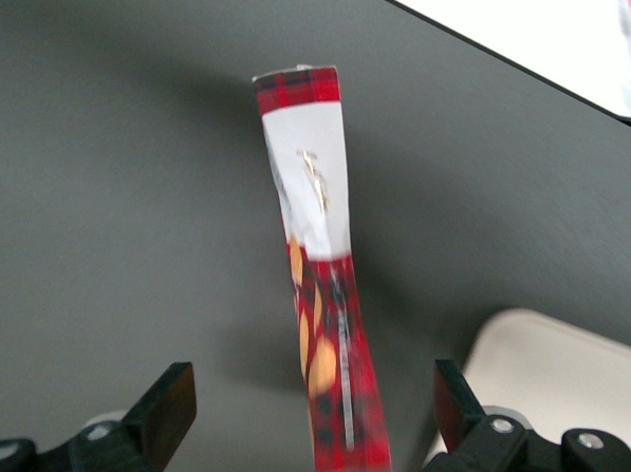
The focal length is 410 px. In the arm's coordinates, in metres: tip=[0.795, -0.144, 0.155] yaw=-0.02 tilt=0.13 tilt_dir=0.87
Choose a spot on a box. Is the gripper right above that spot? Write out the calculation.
Box: pixel (322, 323)
Where the gripper would land: (309, 326)
Gap right in the picture: about 0.007 m
Gap up in the picture: about 0.003 m
Picture right, in the arm's axes = (cos(yaw), sin(yaw)) = (cos(-0.02), sin(-0.02)) = (1.000, -0.020)
Picture up, in the arm's axes = (-sin(yaw), cos(yaw)) = (0.020, 1.000)
Move = gap right * picture right + gap up * picture up = 0.007 * (1.000, -0.020) + 0.003 * (0.020, 1.000) = (0.007, 0.003) m
Target = tip + move = (0.795, -0.144) + (0.007, 0.003) = (0.802, -0.141) m
Length of the move = sqrt(0.007^2 + 0.003^2) = 0.008 m
Lined up (within 0.02 m)? 0.008 < 0.02, so yes
